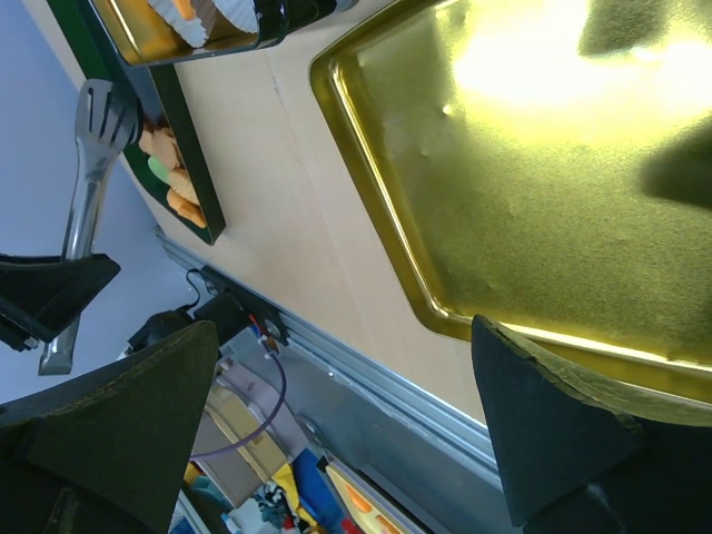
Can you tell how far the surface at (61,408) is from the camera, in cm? Seen from the camera, the surface at (61,408) lies at a depth of 7.6cm.
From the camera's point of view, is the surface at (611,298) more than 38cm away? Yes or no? No.
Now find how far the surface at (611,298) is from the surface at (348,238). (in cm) Measured point to point, the surface at (348,238) and the surface at (611,298) are 17.8cm apart.
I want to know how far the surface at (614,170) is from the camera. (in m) In camera coordinates, the surface at (614,170) has a depth of 0.156m.
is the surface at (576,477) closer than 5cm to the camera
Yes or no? No.
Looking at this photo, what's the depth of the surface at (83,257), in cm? From where the picture was taken, the surface at (83,257) is about 38.5cm away.
